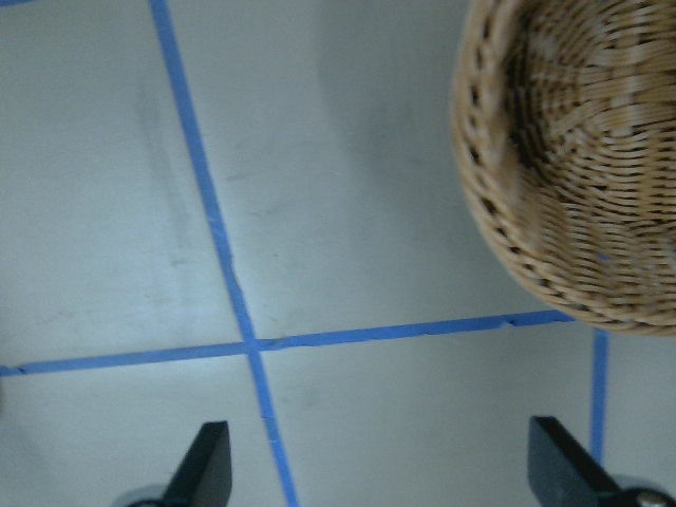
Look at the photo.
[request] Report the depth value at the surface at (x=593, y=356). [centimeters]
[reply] Roughly 33.1cm.
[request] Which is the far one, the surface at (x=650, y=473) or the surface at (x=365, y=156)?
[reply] The surface at (x=650, y=473) is farther.
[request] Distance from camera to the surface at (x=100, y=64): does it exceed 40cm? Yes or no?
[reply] No.
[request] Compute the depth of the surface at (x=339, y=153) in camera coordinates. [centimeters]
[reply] Roughly 28.9cm from the viewpoint.
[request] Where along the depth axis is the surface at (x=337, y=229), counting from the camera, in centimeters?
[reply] 30.7cm, roughly.
